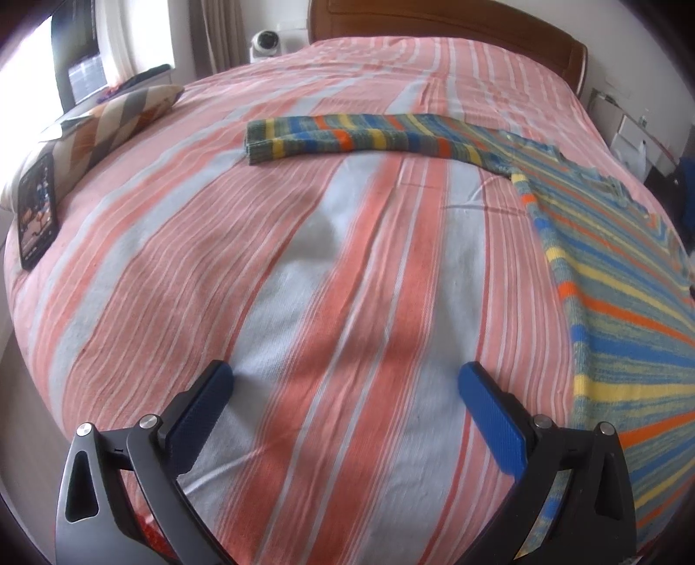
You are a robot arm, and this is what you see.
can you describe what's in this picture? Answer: a gripper is reaching over a bed with a pink and white striped cover, and a colorful striped garment is laid out on top.
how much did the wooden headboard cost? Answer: i can't tell its price from the photo.
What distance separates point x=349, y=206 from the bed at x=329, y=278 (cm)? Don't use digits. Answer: Five centimetres
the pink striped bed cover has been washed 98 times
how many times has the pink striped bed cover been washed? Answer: 98 times
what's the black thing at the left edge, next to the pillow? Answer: a phone
